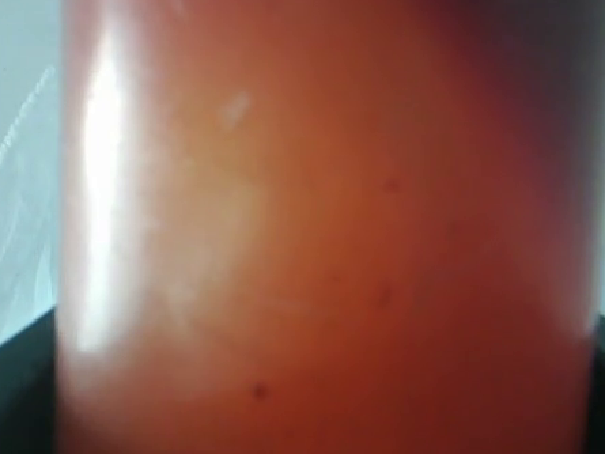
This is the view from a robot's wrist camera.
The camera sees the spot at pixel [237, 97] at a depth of 6.8cm.
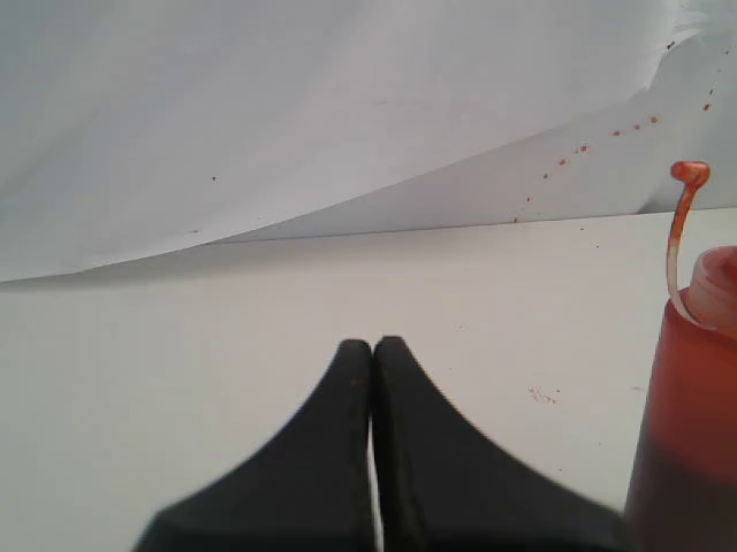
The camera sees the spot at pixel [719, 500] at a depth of 24.8cm.
